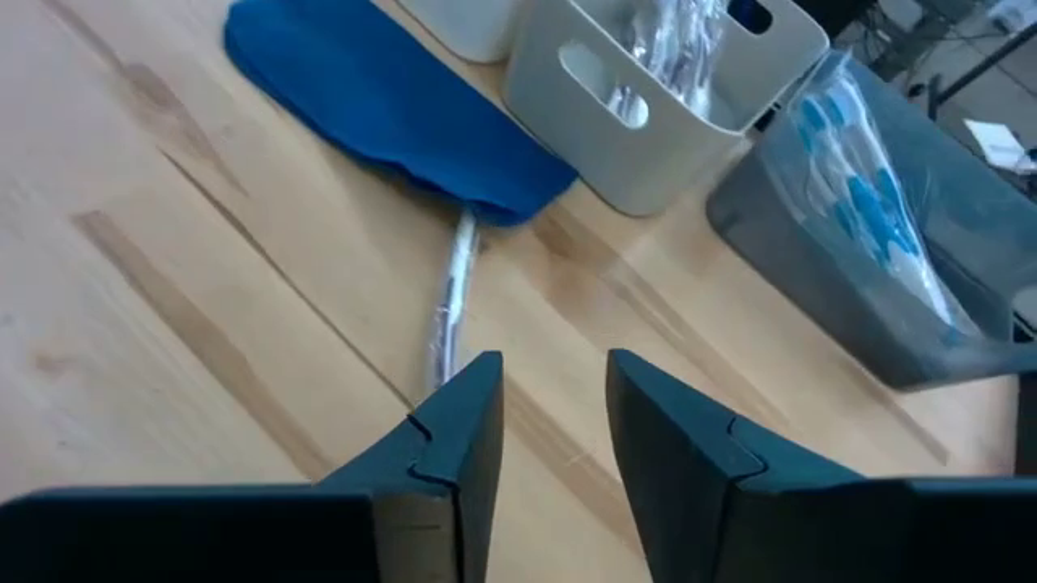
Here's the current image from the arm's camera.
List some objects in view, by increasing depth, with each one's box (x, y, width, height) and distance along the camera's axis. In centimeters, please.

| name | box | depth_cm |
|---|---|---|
| plastic wrapped utensil | [425, 209, 53, 188] | 23.2 |
| white plastic bin | [504, 0, 324, 215] | 28.4 |
| blue cloth | [225, 0, 350, 225] | 28.4 |
| gray plastic bin | [706, 62, 331, 327] | 36.3 |

